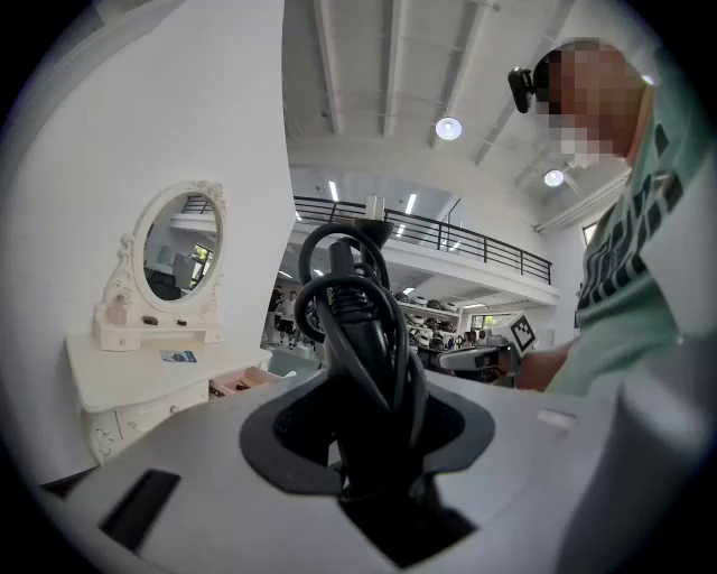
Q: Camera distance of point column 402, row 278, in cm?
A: about 456.4 centimeters
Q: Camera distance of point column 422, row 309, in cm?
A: about 338.7 centimeters
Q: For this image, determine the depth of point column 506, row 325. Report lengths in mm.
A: about 255 millimeters
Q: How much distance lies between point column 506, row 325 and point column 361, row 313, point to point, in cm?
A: about 32.7 centimeters
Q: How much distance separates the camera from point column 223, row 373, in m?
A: about 0.587 meters
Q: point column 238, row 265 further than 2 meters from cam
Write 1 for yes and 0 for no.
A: 0
